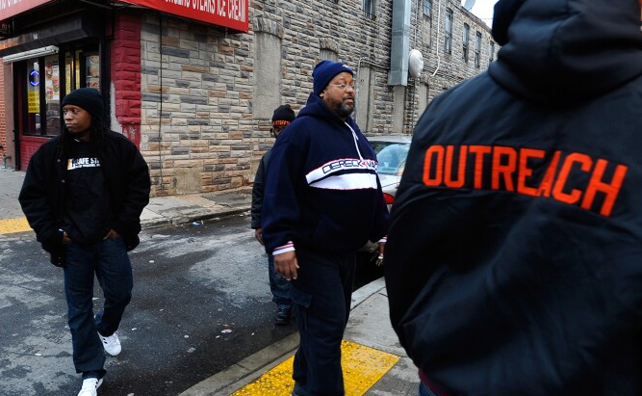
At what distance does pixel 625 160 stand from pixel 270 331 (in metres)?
3.89

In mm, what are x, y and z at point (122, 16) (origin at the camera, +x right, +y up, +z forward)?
(-3575, 3263, 9459)

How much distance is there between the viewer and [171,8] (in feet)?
31.3

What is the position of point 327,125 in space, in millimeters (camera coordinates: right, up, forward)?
(39, 421, 3067)

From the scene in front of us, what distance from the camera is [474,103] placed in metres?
1.29

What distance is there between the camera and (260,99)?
12.9 m

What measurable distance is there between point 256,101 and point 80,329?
32.6 feet

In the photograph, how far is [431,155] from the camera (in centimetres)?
136

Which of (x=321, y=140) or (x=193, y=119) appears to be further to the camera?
(x=193, y=119)

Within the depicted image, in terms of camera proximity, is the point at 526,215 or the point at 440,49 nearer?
the point at 526,215

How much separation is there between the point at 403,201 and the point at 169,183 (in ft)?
31.9

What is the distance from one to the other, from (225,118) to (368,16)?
7.67 metres

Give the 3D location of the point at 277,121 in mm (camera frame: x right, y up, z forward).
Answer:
(-439, 769, 5315)

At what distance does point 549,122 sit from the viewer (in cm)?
115

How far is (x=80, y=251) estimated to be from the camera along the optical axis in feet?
11.2

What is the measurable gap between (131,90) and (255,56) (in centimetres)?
369

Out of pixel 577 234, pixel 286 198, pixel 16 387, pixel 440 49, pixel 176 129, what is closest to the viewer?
pixel 577 234

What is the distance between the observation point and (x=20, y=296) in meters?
5.23

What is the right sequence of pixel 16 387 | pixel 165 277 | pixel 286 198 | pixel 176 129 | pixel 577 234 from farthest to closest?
pixel 176 129 > pixel 165 277 > pixel 16 387 > pixel 286 198 > pixel 577 234

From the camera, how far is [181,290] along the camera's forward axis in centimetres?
556

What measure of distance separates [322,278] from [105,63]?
8419 mm

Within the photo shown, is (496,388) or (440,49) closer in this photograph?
(496,388)

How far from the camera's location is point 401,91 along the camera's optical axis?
63.7ft
